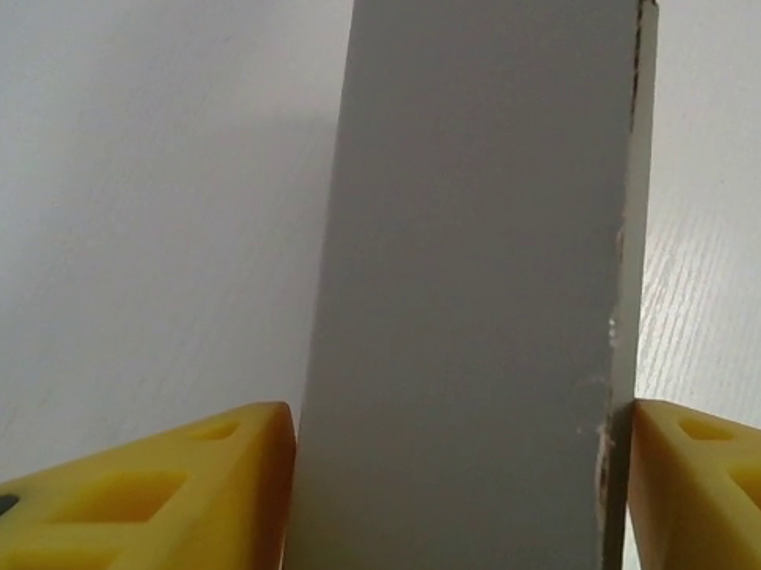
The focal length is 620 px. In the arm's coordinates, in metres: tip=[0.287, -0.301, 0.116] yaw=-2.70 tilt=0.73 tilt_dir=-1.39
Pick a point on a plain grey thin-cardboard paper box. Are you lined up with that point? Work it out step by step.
Plain grey thin-cardboard paper box: pixel (472, 240)
Spot straight below the gripper: (447, 436)
Error right in the image ≈ -0.001 m
Error up in the image ≈ 0.026 m
Image right, in the arm's axes = (cos(yaw), sin(yaw)) = (cos(-2.70), sin(-2.70)) = (-0.904, -0.427)
Image up, in the arm's axes = (-sin(yaw), cos(yaw)) = (0.427, -0.904)
Move = error right × image right + error up × image up = -0.001 × (-0.904, -0.427) + 0.026 × (0.427, -0.904) = (0.012, -0.023) m
Goal = tip + move = (0.287, -0.301) + (0.012, -0.023) = (0.299, -0.324) m
Length of the move = √(0.012² + (-0.023)²) = 0.026 m
Lined up (within 0.02 m)? 0.026 ≥ 0.02, so no
